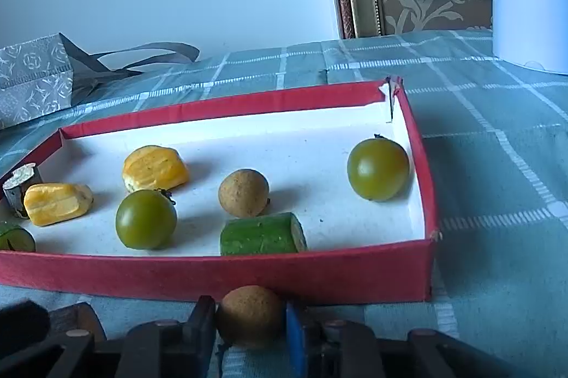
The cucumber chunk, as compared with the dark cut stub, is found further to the right in the image.
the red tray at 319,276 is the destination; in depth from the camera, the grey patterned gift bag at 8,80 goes closer
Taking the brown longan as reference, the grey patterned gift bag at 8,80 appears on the left side in the photo.
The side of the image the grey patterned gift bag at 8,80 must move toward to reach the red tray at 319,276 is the right.
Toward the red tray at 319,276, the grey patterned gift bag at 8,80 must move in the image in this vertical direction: down.
